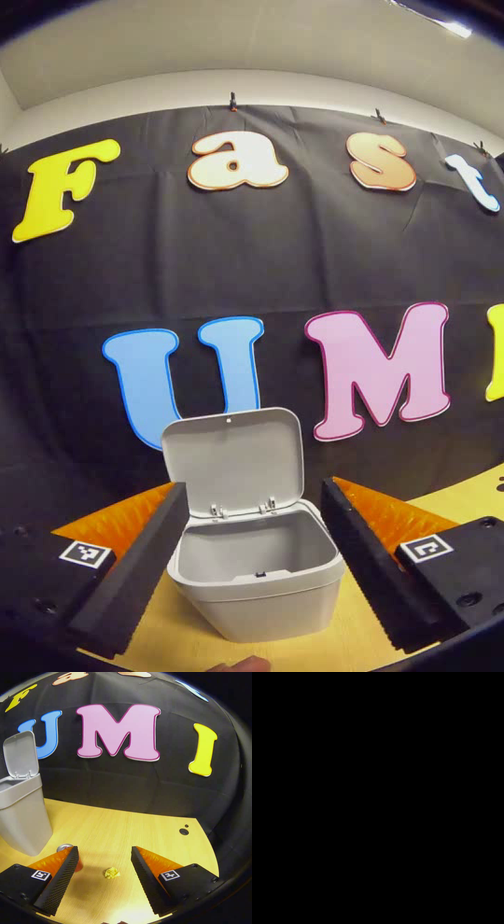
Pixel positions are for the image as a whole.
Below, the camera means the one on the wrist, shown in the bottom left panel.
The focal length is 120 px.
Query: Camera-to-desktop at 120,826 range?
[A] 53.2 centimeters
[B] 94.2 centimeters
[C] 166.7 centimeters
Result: A
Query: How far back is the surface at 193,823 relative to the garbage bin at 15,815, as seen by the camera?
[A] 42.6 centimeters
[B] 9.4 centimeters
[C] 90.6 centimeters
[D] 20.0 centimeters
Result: A
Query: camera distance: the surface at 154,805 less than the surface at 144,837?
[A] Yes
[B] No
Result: B
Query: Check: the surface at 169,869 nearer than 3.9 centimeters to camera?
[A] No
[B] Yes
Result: A
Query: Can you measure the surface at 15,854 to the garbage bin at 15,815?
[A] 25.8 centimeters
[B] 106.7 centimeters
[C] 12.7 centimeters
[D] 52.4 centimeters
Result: A
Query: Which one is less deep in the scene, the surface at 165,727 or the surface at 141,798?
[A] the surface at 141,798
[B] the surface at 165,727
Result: B
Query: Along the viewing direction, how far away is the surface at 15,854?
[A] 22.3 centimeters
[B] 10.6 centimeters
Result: A
